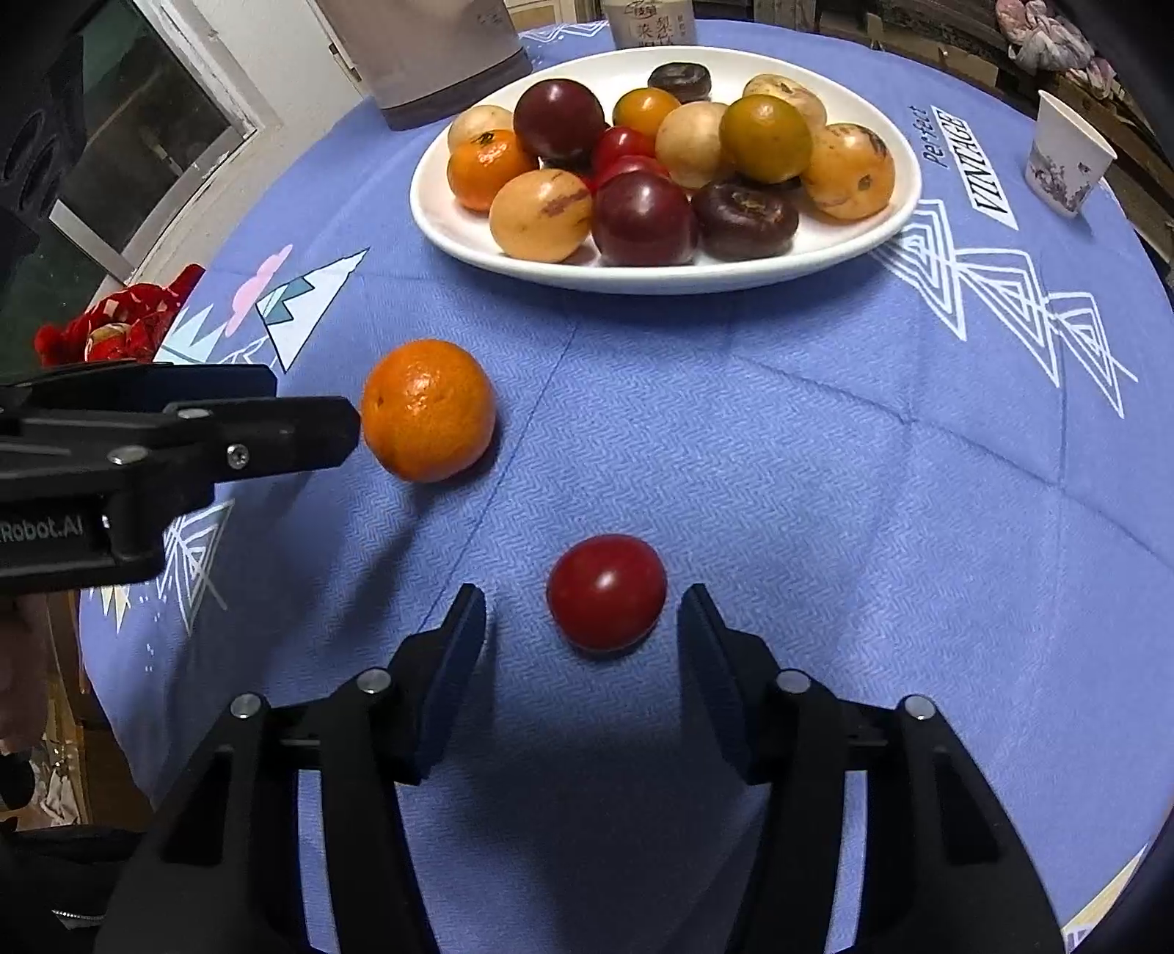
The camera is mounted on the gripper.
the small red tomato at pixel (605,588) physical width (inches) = 1.3
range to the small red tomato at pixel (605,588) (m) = 0.112
